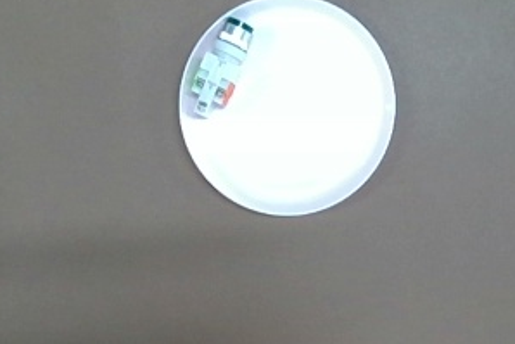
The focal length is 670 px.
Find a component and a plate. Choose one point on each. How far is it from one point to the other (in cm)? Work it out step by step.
Component: pixel (218, 70), depth ≈ 54.4 cm
Plate: pixel (306, 137), depth ≈ 58.9 cm
Offset in the image plane ≈ 8.6 cm
Depth offset = 58.9 - 54.4 = 4.5 cm
Total distance = sqrt(offset in the image plane^2 + depth offset^2) = sqrt(8.6^2 + 4.5^2) = 9.7 cm
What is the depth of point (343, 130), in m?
0.587
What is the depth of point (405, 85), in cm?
58.2
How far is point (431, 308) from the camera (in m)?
0.622
